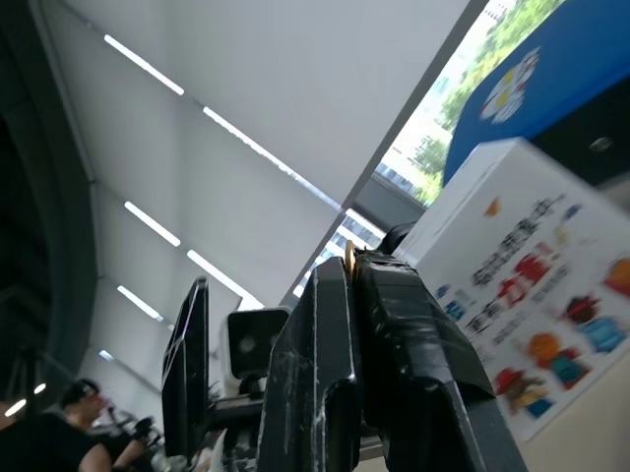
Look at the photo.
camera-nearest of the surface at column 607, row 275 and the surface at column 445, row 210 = the surface at column 607, row 275
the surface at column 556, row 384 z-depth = 10in
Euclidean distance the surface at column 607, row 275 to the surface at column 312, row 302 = 10in
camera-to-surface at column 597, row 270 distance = 9in
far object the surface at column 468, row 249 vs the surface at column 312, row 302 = the surface at column 468, row 249
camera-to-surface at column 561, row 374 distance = 10in
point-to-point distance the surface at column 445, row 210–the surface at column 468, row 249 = 2in
